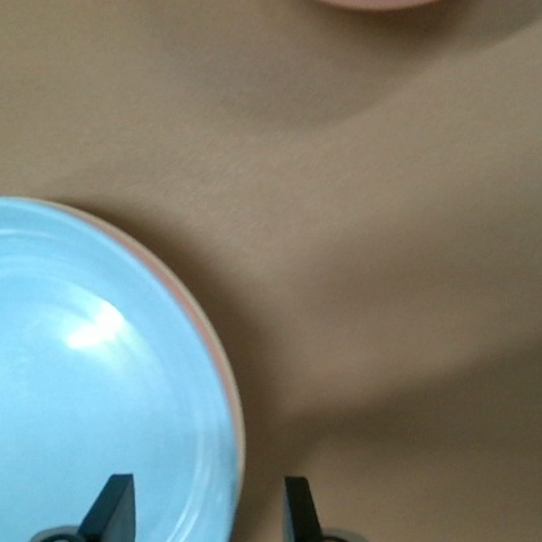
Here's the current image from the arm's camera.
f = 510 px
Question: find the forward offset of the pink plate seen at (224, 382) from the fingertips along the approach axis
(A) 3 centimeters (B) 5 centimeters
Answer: (A)

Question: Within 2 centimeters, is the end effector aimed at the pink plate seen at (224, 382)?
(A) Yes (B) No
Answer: (B)

